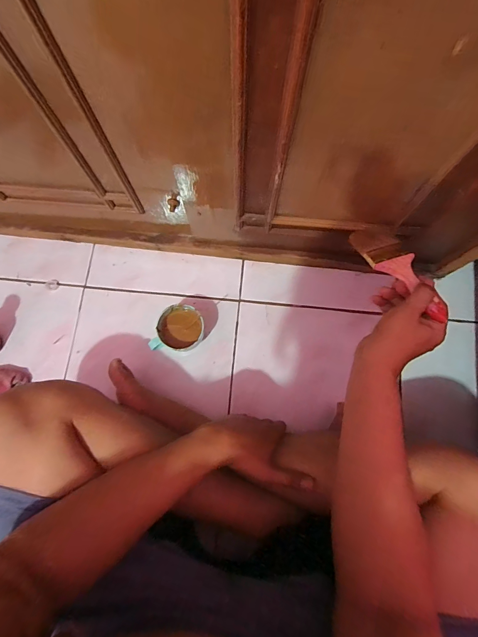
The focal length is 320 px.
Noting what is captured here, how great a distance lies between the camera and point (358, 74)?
0.27m

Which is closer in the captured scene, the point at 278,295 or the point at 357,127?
the point at 357,127

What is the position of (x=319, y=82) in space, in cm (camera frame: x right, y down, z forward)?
(7.0, -20.5, 27.7)

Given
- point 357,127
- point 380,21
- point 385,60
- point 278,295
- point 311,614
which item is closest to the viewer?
point 380,21

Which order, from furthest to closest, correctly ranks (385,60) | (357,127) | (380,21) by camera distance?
(357,127), (385,60), (380,21)

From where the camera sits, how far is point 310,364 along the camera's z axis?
578 millimetres

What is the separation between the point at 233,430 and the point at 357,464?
160 mm

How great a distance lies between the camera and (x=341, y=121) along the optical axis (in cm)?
32.1

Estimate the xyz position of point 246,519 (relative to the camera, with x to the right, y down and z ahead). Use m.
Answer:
(0.011, 0.275, 0.438)

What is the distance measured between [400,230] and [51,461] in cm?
56.4

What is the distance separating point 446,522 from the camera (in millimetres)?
337

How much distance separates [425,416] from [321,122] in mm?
540

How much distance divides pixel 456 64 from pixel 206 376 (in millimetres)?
507

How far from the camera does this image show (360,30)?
0.24 meters

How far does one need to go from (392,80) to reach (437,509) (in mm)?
425

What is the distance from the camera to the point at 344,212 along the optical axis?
1.528ft

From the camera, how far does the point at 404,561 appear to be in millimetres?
297

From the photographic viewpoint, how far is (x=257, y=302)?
0.62 meters

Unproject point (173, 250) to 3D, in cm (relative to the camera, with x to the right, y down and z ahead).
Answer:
(-13.2, -13.7, 64.3)

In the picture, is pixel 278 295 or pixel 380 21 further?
pixel 278 295

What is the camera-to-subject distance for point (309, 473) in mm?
440

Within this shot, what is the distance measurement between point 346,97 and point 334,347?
386 mm
